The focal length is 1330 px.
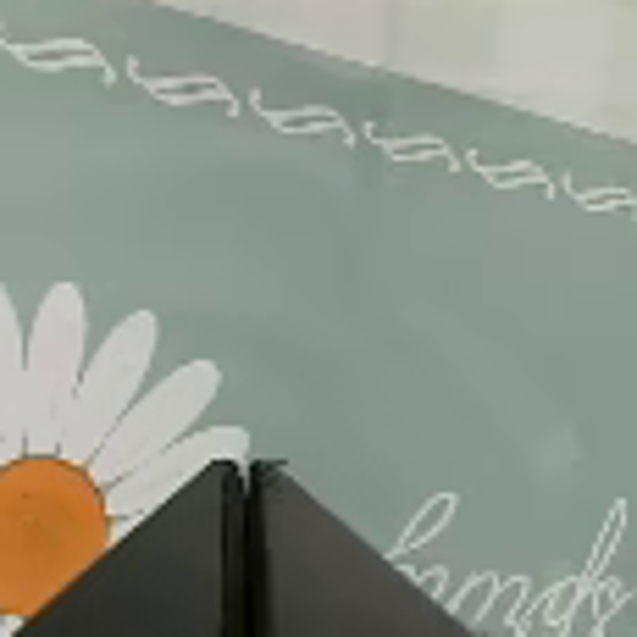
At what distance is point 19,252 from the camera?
0.309 m

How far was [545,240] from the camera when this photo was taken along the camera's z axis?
15.43 inches

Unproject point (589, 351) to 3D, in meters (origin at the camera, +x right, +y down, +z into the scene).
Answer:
(0.081, 0.010, 0.402)

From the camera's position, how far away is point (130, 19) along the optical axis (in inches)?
12.69

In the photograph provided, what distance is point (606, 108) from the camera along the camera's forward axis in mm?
403

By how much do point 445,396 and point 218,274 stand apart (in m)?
0.079

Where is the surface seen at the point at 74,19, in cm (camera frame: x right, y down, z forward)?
(-5.8, -7.1, 31.5)

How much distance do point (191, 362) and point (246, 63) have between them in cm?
7.8

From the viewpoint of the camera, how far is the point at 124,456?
12.77 inches

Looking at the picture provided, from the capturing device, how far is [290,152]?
34.7 cm

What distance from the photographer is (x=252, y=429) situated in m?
0.343

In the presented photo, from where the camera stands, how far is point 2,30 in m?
0.306

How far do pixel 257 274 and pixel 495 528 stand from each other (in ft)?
0.351

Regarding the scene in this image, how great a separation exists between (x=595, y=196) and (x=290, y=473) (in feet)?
0.425

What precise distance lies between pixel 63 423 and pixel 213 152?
0.078 m

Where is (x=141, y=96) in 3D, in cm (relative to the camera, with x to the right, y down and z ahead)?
(-4.3, -5.4, 32.4)

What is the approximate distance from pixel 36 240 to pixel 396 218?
4.04 inches

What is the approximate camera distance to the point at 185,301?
13.07 inches
